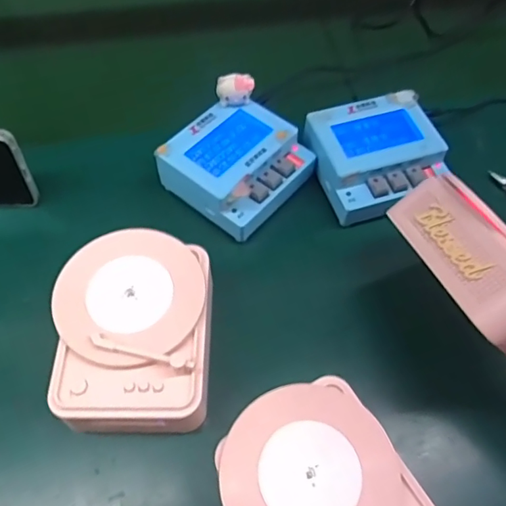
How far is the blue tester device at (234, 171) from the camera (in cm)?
43.3
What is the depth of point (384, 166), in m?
0.417
